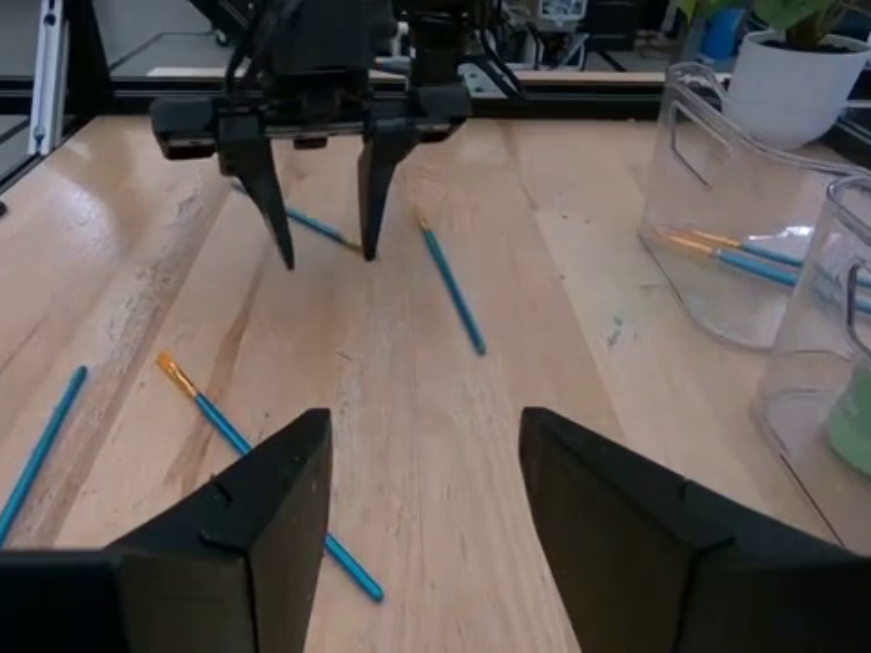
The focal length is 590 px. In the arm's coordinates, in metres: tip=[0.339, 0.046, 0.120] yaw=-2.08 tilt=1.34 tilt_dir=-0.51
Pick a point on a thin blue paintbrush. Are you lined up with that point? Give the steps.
Thin blue paintbrush: pixel (342, 555)
Where the gripper would land if lowered straight down: below the image
Gap right in the image ≈ -0.023 m
Gap up in the image ≈ 0.052 m
Image right, in the arm's axes = (cos(yaw), sin(yaw)) = (cos(-2.08), sin(-2.08)) = (-0.487, -0.873)
Image up, in the arm's axes = (-sin(yaw), cos(yaw)) = (0.873, -0.487)
Move = gap right × image right + gap up × image up = -0.023 × (-0.487, -0.873) + 0.052 × (0.873, -0.487) = (0.057, -0.005) m
New position = tip + move = (0.339, 0.046) + (0.057, -0.005) = (0.396, 0.041) m
Distance to move = √(0.057² + (-0.005)²) = 0.057 m
Lined up (within 0.02 m)? 0.057 ≥ 0.02, so no
